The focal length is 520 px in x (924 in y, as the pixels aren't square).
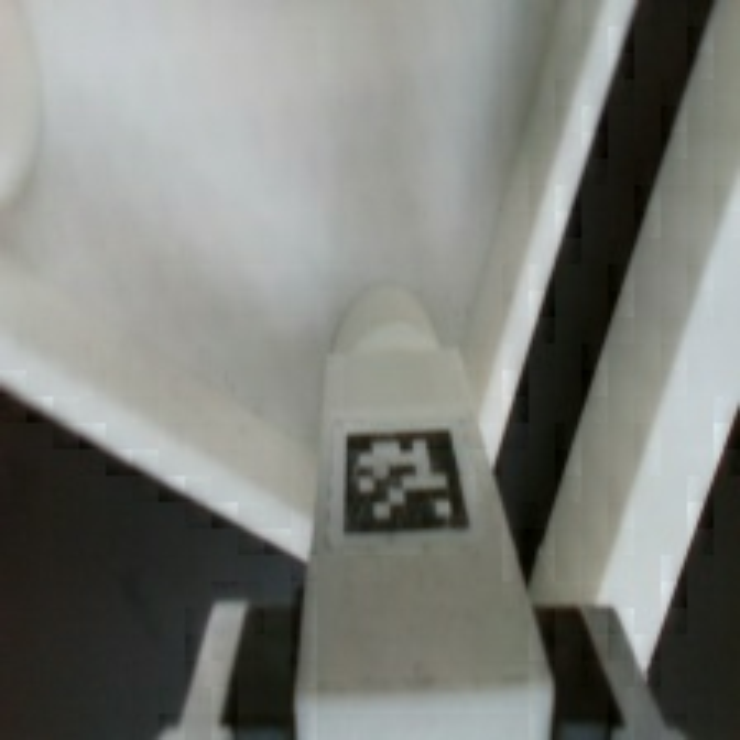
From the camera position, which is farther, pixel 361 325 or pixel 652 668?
pixel 652 668

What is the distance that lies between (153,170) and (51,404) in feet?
0.13

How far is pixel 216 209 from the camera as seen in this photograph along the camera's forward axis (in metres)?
0.14

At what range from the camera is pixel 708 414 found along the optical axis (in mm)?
133

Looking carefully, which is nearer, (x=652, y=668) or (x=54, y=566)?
(x=54, y=566)

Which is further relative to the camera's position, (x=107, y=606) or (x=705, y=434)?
(x=107, y=606)

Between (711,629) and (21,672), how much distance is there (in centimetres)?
22.7

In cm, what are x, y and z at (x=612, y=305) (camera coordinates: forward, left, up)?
(15.6, -7.1, 1.0)

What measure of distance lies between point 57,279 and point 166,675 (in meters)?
0.07

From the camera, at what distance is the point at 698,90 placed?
0.14m

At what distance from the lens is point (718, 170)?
0.13m

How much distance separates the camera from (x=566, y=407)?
160mm

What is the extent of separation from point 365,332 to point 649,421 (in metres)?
0.07

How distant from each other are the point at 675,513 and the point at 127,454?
0.456 ft

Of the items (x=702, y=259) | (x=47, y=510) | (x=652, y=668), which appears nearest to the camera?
(x=702, y=259)

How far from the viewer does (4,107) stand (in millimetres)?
121

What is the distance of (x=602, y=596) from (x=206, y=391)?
0.370 ft

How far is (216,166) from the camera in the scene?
0.14 m

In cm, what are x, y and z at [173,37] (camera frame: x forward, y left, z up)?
(13.2, 5.1, 4.6)

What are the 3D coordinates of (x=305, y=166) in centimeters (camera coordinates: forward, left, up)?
(14.0, 1.9, 3.0)

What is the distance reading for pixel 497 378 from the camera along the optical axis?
12.6cm

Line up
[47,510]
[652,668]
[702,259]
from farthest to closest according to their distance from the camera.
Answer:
1. [652,668]
2. [47,510]
3. [702,259]

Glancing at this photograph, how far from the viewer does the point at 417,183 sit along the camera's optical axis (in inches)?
5.61
